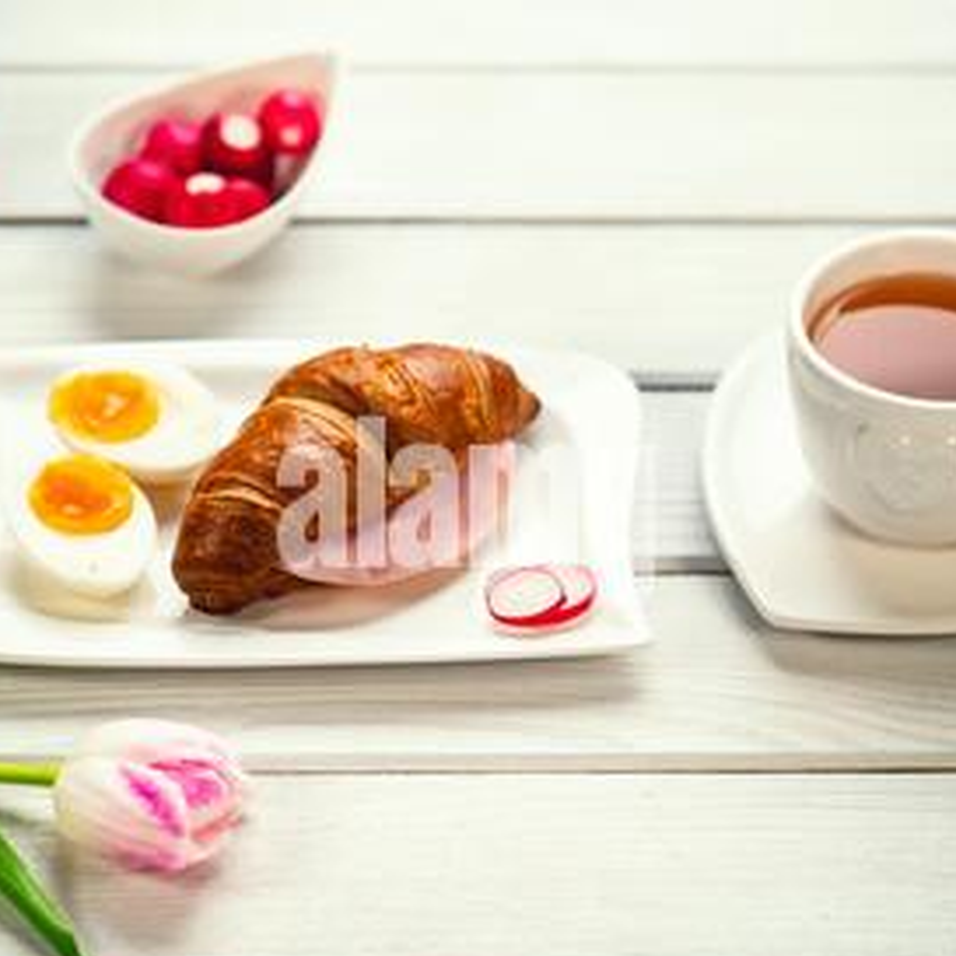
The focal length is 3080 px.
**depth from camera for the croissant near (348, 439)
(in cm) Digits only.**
97.0

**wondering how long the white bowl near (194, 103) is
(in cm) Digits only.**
10.7

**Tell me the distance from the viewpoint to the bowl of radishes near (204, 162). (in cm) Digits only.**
112.8

